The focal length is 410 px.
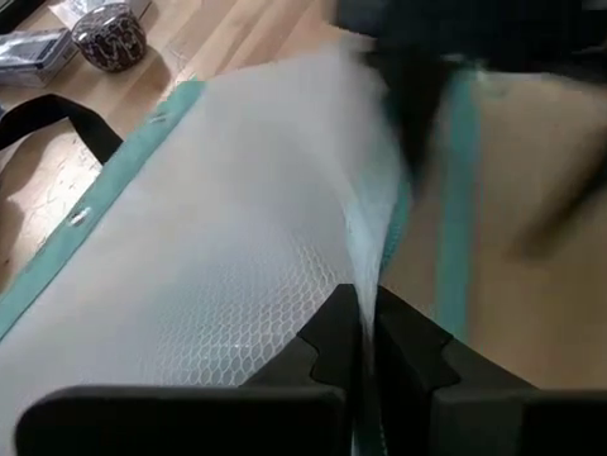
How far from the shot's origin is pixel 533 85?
270 mm

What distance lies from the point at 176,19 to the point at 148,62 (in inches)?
2.95

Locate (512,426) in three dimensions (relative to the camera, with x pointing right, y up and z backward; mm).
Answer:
(20, -18, -37)

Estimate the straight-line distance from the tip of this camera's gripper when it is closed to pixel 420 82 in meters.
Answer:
0.126

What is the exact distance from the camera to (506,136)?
0.832 feet

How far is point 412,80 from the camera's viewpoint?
189mm

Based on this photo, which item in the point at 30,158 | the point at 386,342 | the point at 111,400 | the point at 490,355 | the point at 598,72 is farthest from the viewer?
the point at 30,158

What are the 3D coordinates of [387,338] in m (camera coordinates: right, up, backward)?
(0.016, -0.021, -0.076)

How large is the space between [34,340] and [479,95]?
315 millimetres

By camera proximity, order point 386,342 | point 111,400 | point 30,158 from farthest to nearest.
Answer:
1. point 30,158
2. point 386,342
3. point 111,400

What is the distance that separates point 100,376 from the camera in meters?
0.215

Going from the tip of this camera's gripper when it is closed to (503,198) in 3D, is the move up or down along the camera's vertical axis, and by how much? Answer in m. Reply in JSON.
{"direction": "up", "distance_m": 0.037}

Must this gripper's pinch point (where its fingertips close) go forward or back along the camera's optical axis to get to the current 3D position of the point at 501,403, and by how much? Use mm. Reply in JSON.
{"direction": "back", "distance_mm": 70}

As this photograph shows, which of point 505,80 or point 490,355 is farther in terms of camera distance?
point 505,80

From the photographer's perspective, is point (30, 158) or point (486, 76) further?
point (30, 158)

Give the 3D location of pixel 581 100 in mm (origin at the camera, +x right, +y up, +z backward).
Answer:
(178, 82, -253)

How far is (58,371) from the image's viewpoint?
0.219 m

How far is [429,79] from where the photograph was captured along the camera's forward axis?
0.190 m

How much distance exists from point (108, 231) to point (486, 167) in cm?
23.8

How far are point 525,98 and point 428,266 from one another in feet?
0.466

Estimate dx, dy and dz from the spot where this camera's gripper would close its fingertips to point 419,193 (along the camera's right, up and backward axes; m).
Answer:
(0.056, 0.041, -0.138)

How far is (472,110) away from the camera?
0.896 ft

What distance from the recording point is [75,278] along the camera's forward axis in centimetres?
24.7

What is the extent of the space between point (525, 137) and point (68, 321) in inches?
11.49

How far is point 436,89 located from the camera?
0.193m

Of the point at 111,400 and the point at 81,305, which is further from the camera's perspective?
the point at 81,305

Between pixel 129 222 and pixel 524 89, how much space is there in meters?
0.274
